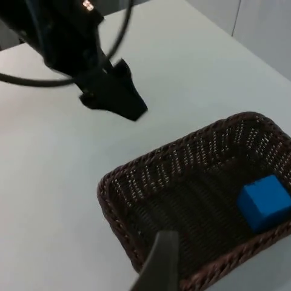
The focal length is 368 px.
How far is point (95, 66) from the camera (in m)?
0.354
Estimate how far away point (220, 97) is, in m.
0.707
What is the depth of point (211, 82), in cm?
73.2
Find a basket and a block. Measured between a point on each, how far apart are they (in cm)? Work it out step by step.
Basket: at (108, 194), depth ≈ 48.5 cm
Block: at (265, 203), depth ≈ 48.9 cm
Gap across the image ≈ 20.8 cm
Depth gap = 48.9 − 48.5 = 0.4 cm
Distance = √(gap across the image² + depth gap²) = √(20.8² + 0.4²) = 20.8 cm
